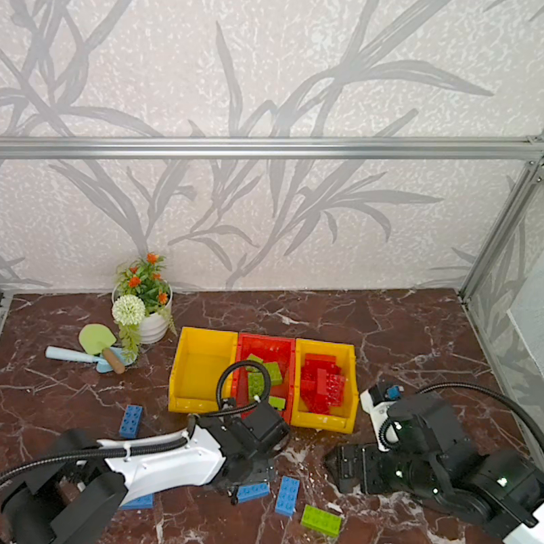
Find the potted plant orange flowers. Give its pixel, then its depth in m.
(142, 304), 1.010 m
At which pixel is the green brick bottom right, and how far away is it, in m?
(315, 517), 0.866 m
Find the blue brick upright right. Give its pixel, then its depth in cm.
(285, 505), 88.1 cm
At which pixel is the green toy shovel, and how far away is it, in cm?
(95, 340), 113.5 cm
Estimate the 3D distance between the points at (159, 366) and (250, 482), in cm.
37.4
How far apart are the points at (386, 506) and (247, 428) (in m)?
0.36
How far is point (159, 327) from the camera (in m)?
1.08
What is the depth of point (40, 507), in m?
0.49
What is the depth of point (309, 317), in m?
1.19
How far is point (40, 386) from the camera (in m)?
1.06
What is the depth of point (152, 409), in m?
1.03
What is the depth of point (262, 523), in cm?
87.6
